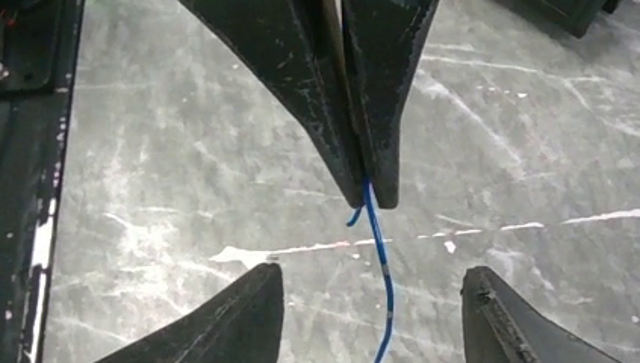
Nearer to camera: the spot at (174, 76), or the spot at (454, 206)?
the spot at (454, 206)
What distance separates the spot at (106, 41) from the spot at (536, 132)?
32.8 cm
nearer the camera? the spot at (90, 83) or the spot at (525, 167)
the spot at (525, 167)
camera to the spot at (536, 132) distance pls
44.7 cm
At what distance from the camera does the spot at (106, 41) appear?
52.2 cm
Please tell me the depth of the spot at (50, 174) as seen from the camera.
47.1 cm
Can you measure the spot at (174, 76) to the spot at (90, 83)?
6.2 cm
